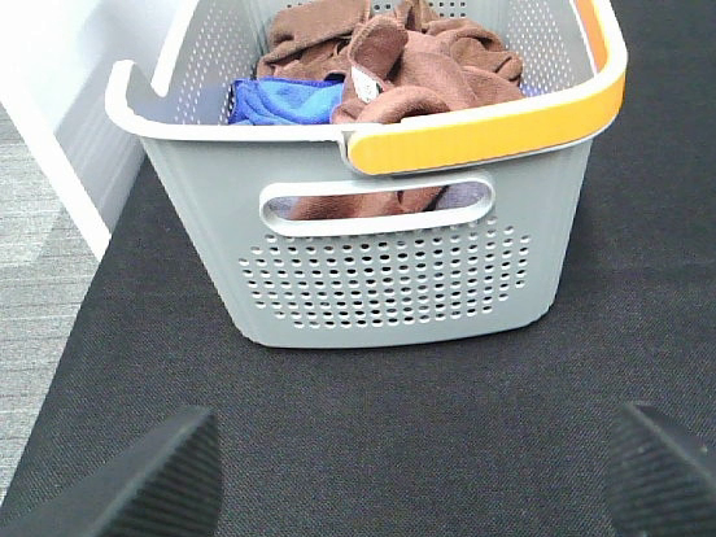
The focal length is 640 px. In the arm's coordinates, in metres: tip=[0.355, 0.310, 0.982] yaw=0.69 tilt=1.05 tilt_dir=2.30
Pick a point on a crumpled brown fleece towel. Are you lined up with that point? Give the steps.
Crumpled brown fleece towel: pixel (391, 62)
Spot straight below the gripper: below the picture
Offset right in the picture: about -0.022 m
Offset up in the picture: about 0.380 m
Picture right, in the arm's axes = (cos(yaw), sin(yaw)) = (cos(0.69), sin(0.69)) = (0.771, 0.637)
Picture up, in the arm's axes = (-sin(yaw), cos(yaw)) = (-0.637, 0.771)
Move = offset right * picture right + offset up * picture up = -0.022 * (0.771, 0.637) + 0.380 * (-0.637, 0.771) = (-0.259, 0.279) m
New position = tip + move = (0.355, 0.310) + (-0.259, 0.279) = (0.096, 0.589) m
Distance to move = sqrt((-0.259)^2 + 0.279^2) = 0.381 m
Lined up (within 0.02 m)? 0.381 >= 0.02, so no
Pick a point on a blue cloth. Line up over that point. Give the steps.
Blue cloth: pixel (275, 103)
Spot straight below the gripper: below the picture
Offset right in the picture: about -0.114 m
Offset up in the picture: about 0.377 m
Picture right, in the arm's axes = (cos(yaw), sin(yaw)) = (cos(0.69), sin(0.69)) = (0.771, 0.637)
Picture up, in the arm's axes = (-sin(yaw), cos(yaw)) = (-0.637, 0.771)
Move = offset right * picture right + offset up * picture up = -0.114 * (0.771, 0.637) + 0.377 * (-0.637, 0.771) = (-0.328, 0.218) m
New position = tip + move = (0.355, 0.310) + (-0.328, 0.218) = (0.027, 0.528) m
Distance to move = sqrt((-0.328)^2 + 0.218^2) = 0.394 m
Lined up before the move (within 0.02 m)? 0.394 >= 0.02, so no
